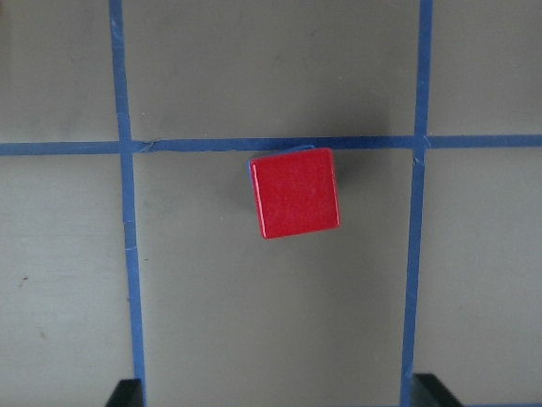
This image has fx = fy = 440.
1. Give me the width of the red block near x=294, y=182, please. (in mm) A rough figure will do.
Roughly 56 mm
